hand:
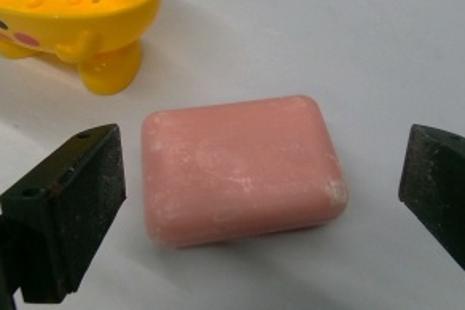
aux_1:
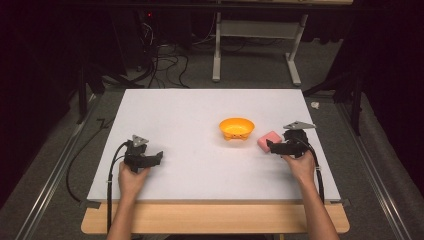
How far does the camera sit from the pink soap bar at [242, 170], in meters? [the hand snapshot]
0.131 meters
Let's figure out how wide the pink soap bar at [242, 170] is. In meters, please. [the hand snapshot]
0.074 meters
